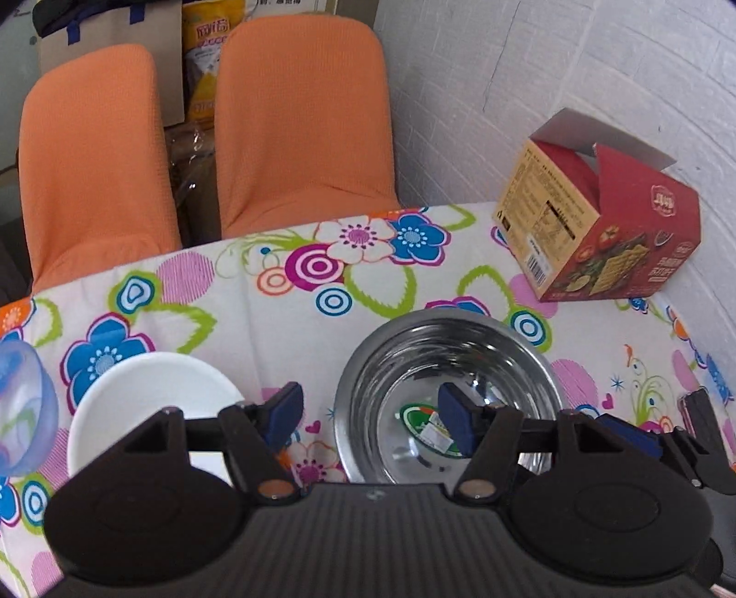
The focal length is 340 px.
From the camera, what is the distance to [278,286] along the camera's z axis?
25.8 centimetres

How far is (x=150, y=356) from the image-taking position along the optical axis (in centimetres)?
15.5

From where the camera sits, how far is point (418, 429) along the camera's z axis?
210 millimetres

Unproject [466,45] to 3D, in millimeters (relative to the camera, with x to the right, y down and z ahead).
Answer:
(181, -547, 550)

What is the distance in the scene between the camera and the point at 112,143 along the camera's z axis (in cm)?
41.6

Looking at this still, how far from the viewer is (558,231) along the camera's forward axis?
0.857 ft

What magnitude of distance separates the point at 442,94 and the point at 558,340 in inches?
25.67

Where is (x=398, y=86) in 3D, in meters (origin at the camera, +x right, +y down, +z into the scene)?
(0.050, -0.619, 0.825)

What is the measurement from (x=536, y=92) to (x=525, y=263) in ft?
1.22

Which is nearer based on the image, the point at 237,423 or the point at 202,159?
the point at 237,423

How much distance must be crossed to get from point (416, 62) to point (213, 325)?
0.84 metres

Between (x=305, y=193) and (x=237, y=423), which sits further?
(x=305, y=193)

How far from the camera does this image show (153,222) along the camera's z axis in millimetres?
528

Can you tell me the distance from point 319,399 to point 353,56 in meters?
0.66

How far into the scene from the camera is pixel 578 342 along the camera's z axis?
11.00 inches

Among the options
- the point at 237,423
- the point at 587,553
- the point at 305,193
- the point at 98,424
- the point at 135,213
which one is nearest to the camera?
the point at 587,553

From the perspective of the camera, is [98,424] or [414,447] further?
[414,447]

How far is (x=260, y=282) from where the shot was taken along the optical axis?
0.26 meters

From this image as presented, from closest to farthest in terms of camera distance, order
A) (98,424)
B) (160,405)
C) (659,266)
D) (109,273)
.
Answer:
(98,424), (160,405), (109,273), (659,266)

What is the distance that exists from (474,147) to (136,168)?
0.66 metres

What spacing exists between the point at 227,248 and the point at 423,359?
188 millimetres

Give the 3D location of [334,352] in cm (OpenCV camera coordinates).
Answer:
(-3.2, 3.2, 23.4)

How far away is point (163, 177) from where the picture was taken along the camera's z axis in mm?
499
